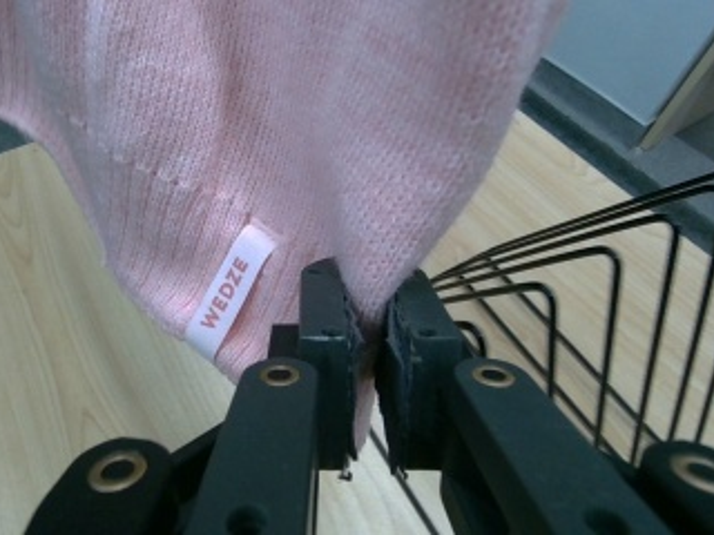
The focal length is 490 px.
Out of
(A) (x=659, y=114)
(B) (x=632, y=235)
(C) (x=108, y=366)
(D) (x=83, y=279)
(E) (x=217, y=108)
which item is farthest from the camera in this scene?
(A) (x=659, y=114)

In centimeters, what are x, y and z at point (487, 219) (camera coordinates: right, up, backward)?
(11.0, 4.1, -42.1)

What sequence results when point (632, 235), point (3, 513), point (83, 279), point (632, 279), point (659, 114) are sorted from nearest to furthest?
point (3, 513) < point (83, 279) < point (632, 279) < point (632, 235) < point (659, 114)

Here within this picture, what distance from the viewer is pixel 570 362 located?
351 mm

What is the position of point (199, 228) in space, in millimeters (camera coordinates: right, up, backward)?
(-49, 12, -148)

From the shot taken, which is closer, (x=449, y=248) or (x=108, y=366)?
(x=108, y=366)

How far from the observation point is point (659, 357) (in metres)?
0.360

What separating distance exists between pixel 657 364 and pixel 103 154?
37.4 centimetres

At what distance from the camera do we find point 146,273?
0.160 meters

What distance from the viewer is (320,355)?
7.7 centimetres

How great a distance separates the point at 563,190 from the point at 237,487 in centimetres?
45.3

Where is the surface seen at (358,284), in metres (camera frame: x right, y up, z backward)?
(0.000, -0.003, -0.095)

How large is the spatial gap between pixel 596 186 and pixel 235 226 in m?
0.401

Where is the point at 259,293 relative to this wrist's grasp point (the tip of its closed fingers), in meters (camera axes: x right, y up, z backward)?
(-0.031, -0.002, -0.040)

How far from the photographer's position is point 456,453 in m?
0.073

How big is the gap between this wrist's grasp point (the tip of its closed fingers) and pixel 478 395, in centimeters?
5.0

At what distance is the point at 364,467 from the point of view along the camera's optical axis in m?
0.298

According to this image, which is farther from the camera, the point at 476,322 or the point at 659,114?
the point at 659,114

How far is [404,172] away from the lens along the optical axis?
0.087 metres

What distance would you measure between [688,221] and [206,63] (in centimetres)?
142.0

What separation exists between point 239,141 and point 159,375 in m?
0.235

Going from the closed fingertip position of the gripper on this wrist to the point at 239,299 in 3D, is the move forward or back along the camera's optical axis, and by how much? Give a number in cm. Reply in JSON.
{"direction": "forward", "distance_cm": 4.2}

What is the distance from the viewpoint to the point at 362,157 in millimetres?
92

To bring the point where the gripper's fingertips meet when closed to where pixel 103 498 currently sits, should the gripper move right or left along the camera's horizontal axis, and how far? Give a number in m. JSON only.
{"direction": "left", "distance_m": 0.027}

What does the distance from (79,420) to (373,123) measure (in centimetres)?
30.1

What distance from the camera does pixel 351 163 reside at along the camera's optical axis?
9.4 centimetres
